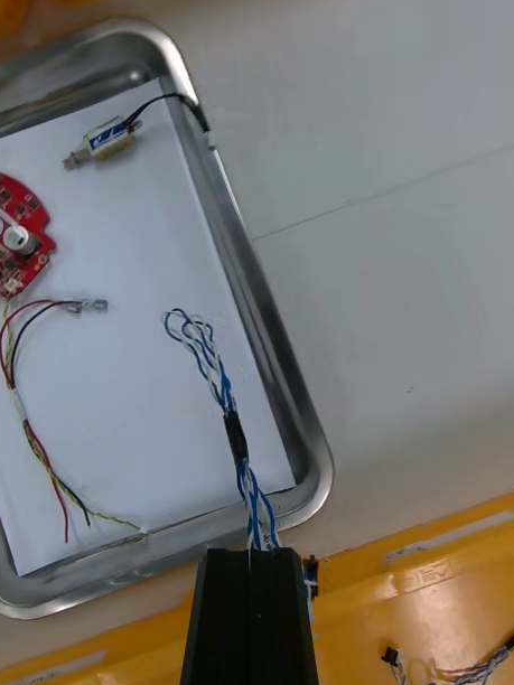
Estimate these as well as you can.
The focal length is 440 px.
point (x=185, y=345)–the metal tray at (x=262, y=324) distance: 61mm
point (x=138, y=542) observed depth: 312mm
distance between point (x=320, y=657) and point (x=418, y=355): 237mm
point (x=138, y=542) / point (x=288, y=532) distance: 109mm
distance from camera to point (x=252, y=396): 314mm
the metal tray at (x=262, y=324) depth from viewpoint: 286mm
